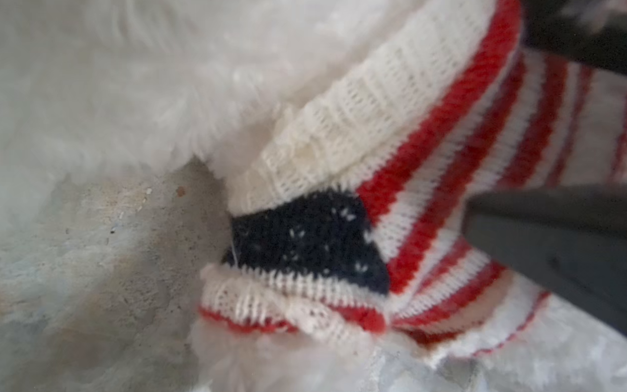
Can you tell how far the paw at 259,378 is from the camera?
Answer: 7.2 centimeters
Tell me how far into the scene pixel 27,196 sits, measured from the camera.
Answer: 9.6 centimeters
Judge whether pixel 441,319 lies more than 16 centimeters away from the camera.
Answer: no
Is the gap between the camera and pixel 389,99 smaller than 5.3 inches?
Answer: yes
